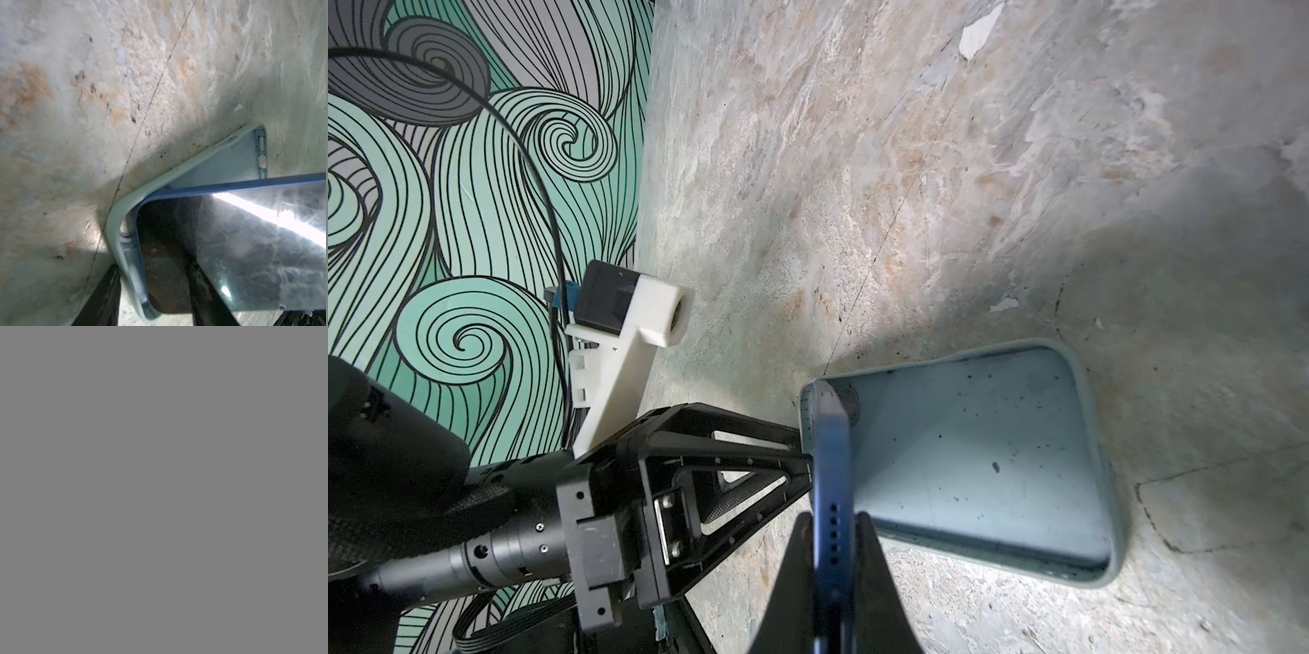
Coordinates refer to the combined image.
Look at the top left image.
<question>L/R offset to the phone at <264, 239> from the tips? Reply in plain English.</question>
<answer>The side offset from the fingertips to the phone at <264, 239> works out to 2.1 in right.</answer>
